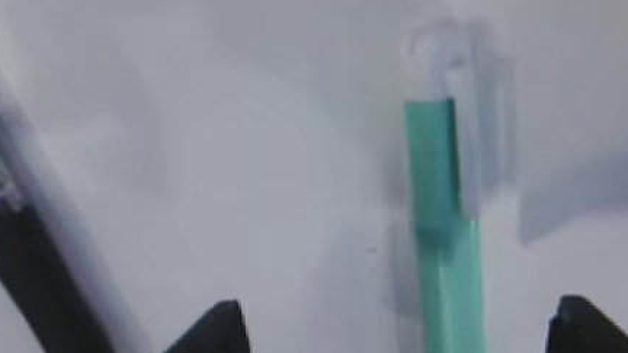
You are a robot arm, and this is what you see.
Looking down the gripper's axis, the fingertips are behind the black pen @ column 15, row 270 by 2.4 centimetres.
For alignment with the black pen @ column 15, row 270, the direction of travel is left.
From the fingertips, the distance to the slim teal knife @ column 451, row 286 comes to 2.5 centimetres.
